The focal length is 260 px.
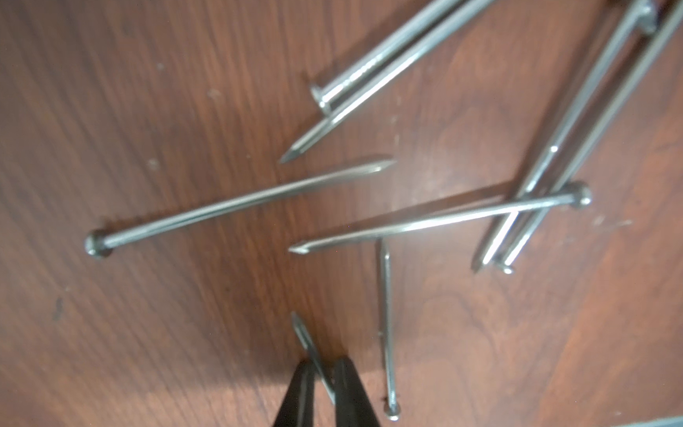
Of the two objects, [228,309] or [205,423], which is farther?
[205,423]

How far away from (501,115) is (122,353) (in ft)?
0.416

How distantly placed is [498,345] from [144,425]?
0.139m

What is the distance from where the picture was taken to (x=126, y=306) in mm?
74

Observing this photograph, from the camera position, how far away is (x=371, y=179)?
6.7cm

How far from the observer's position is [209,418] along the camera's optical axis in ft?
0.335

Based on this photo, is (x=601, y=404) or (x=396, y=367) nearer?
(x=396, y=367)

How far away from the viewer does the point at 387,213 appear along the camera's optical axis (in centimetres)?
7.2

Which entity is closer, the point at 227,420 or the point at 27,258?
the point at 27,258

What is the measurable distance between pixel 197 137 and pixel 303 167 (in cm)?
2.4

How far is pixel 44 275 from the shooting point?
6.6 cm

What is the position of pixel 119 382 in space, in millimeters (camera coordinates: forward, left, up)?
(87, 77, -55)

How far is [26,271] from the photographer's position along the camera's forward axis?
0.214 feet

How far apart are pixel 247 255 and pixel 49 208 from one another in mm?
47

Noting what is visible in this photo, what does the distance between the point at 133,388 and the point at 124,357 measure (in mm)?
15

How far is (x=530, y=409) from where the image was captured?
12.7 centimetres

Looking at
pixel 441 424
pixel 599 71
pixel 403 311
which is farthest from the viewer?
pixel 441 424

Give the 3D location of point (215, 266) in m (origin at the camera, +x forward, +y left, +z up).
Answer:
(0.072, 0.035, -0.014)

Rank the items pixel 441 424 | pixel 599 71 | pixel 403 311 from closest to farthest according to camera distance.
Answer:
pixel 599 71 < pixel 403 311 < pixel 441 424

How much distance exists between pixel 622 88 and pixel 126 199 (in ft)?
0.391

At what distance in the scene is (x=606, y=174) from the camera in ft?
0.246

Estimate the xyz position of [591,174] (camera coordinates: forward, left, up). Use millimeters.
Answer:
(75, -67, 10)

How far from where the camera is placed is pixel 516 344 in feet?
0.341
